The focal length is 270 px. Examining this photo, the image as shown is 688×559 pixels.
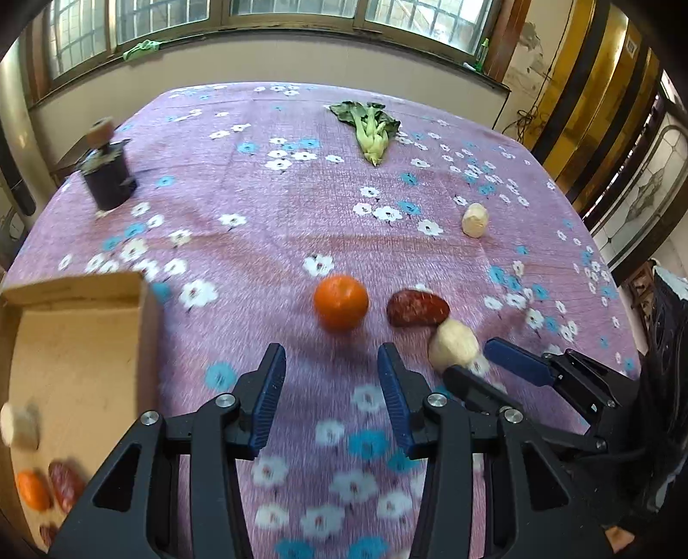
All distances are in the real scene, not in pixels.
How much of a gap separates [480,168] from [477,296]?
27.0 cm

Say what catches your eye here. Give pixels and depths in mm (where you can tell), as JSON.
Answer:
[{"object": "purple flowered desk", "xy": [267, 240], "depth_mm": 202}, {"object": "red fruit", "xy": [64, 483]}, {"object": "cardboard box", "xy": [77, 366]}, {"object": "orange fruit", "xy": [32, 490]}, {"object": "dark jar", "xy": [106, 173]}]

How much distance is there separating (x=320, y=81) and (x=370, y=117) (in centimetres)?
86.8

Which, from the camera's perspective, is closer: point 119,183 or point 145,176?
point 119,183

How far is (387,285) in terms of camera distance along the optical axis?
0.194 m

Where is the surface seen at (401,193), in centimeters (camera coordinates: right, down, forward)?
(7.6, -9.4, 26.4)

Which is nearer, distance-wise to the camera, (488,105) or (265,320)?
(265,320)

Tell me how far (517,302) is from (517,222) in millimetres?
152

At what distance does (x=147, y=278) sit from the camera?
169 millimetres

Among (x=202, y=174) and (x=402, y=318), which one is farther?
(x=202, y=174)

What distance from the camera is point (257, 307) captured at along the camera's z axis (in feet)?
0.560

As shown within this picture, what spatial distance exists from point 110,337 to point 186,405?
0.079m

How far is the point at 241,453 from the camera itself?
64 mm

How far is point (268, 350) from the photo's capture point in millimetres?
113

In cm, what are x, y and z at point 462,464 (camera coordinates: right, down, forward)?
(3.3, 4.6, 4.9)

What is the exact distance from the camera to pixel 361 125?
0.309m

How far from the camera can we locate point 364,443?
133 millimetres

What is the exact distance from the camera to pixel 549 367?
0.391 ft
